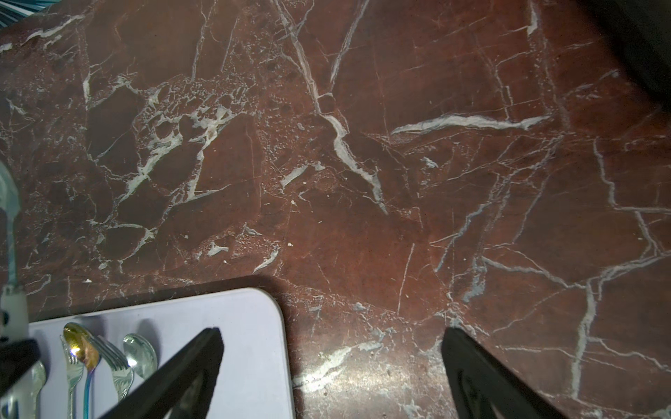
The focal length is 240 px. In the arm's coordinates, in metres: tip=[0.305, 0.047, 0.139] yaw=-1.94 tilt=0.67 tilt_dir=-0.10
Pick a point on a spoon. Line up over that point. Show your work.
Spoon: pixel (138, 350)
Going straight down, the gripper lands at: (359, 291)
Gap right in the image ≈ -0.222 m
Gap up in the image ≈ -0.060 m
Image right, in the arm's axes = (cos(yaw), sin(yaw)) = (cos(-1.94), sin(-1.94)) = (-0.361, -0.933)
Image up, in the arm's axes = (-sin(yaw), cos(yaw)) = (0.933, -0.361)
Move = gap right * image right + gap up * image up = -0.222 * (-0.361, -0.933) + (-0.060) * (0.933, -0.361) = (0.024, 0.229) m
New position = tip + move = (0.305, 0.047) + (0.024, 0.229) = (0.329, 0.276) m
Length of the move = sqrt(0.024^2 + 0.229^2) = 0.230 m
Lined up already (within 0.02 m)? 0.230 >= 0.02, so no
